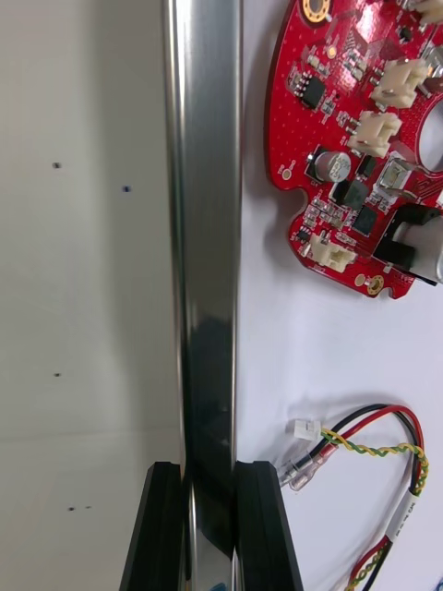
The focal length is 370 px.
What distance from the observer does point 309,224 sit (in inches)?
4.63

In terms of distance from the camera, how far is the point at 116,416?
0.130 metres

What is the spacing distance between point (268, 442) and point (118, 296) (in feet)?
0.291

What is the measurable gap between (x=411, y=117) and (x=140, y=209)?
0.089 m

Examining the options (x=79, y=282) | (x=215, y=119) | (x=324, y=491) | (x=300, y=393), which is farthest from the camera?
(x=324, y=491)

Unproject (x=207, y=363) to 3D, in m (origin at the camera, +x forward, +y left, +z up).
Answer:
(0.076, 0.001, -0.014)

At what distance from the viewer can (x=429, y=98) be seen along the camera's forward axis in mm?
112

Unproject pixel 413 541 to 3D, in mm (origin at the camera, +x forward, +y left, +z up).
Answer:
(200, -111, -137)

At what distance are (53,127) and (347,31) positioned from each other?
0.279ft

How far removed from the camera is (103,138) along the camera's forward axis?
0.098 meters

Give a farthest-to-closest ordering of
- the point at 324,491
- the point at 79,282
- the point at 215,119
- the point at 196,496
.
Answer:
1. the point at 324,491
2. the point at 79,282
3. the point at 196,496
4. the point at 215,119

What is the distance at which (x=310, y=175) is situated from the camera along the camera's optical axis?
0.112 metres

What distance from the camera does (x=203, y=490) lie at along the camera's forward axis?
8.5 cm

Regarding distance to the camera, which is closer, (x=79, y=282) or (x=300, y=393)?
(x=79, y=282)

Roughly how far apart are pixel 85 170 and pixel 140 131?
0.019 m

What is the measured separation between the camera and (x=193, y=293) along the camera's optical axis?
7.1cm

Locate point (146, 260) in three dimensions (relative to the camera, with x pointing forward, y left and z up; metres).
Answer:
(0.113, 0.021, 0.011)

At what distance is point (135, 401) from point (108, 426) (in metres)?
0.014

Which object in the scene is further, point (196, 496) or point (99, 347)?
point (99, 347)

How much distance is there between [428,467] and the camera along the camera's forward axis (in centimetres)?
17.7

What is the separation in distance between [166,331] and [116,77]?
0.075 metres

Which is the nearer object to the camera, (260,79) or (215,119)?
(215,119)

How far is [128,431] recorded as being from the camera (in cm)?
13.3
